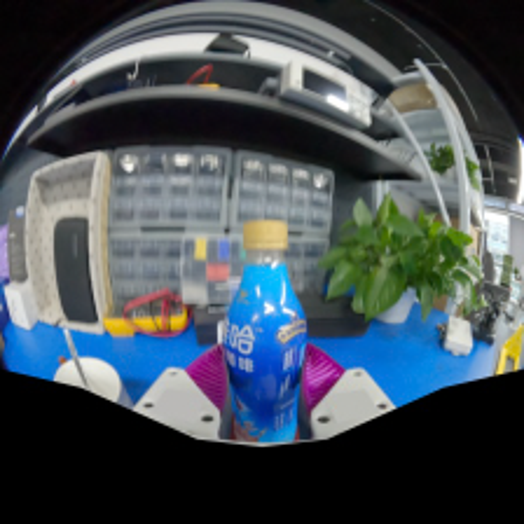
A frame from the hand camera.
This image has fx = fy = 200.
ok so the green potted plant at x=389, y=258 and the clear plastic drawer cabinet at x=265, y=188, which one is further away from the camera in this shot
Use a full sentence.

Of the green potted plant at x=389, y=258 and the clear plastic drawer cabinet at x=265, y=188, the camera is farther from the clear plastic drawer cabinet.

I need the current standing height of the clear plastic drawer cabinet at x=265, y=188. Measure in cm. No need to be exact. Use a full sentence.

In this pose, the height of the clear plastic drawer cabinet at x=265, y=188 is 37 cm.

